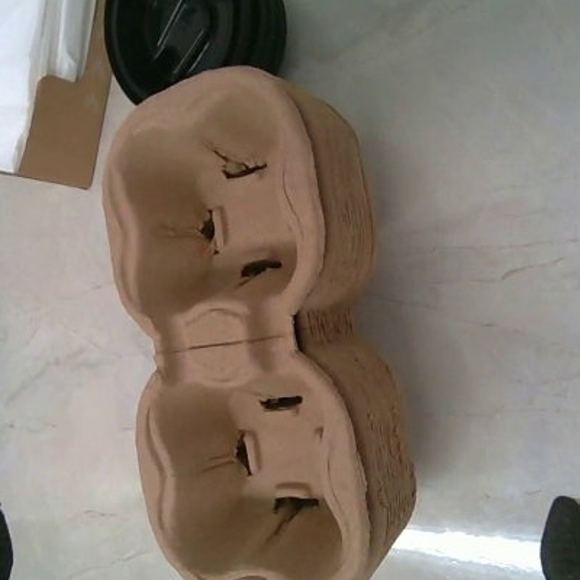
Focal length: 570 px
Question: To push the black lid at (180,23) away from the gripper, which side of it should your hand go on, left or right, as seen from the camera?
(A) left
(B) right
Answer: B

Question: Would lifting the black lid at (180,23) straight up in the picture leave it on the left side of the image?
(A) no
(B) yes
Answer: B

